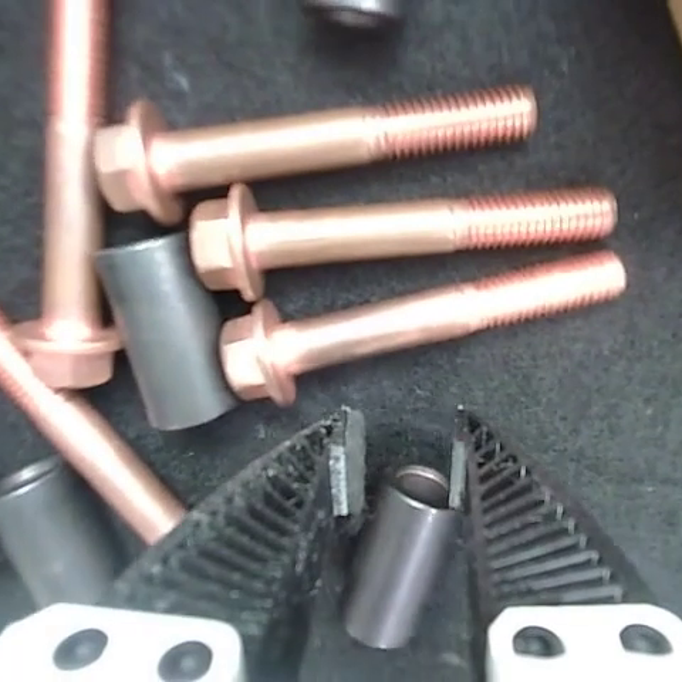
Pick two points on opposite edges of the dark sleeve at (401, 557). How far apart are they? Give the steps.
Actual size ~ 1.9 cm
Opposite edges: (360, 541), (441, 574)
Size in the image = sqrt((441 - 360)**2 + (574 - 541)**2) = 87 px
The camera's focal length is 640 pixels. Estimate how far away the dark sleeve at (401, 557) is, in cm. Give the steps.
Distance = focal length * actual size / size in the image = 640 * 1.9 / 87 = 14.0 cm
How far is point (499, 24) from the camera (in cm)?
11.8
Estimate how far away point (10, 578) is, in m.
0.161
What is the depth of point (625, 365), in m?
0.135
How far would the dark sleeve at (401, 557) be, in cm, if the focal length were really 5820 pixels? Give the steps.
Distance = focal length * actual size / size in the image = 5820 * 1.9 / 87 = 127.1 cm
